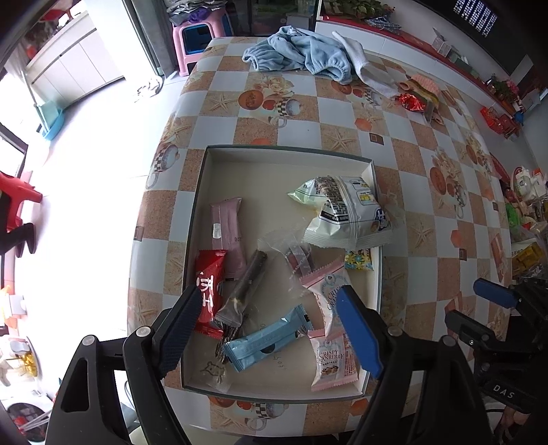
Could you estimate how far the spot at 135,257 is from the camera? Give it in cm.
Around 22.8 cm.
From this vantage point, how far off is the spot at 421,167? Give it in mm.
272 mm or so.
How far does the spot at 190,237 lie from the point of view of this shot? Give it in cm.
About 21.0 cm.
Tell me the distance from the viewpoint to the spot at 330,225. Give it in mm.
Around 184 mm.
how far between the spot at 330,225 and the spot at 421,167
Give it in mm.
About 240 mm.
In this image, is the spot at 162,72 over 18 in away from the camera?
yes
